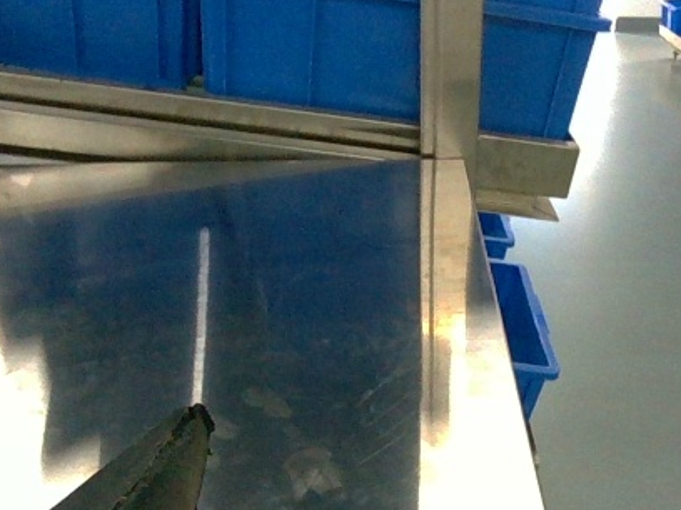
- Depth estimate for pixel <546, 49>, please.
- 77.0 cm
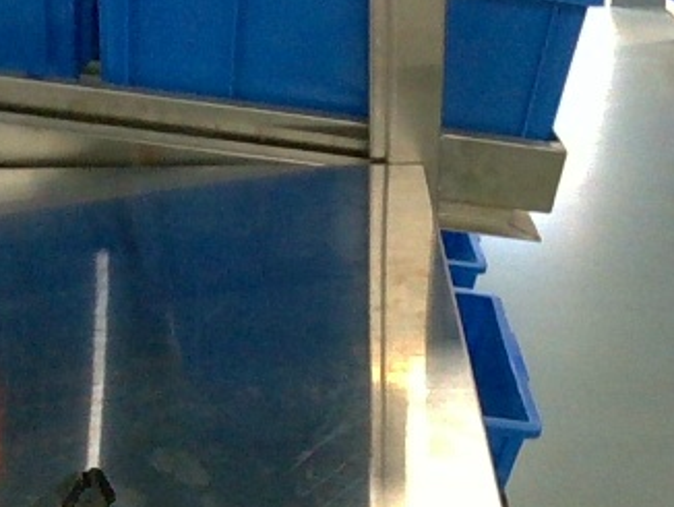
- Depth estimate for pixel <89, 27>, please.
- 87.8 cm
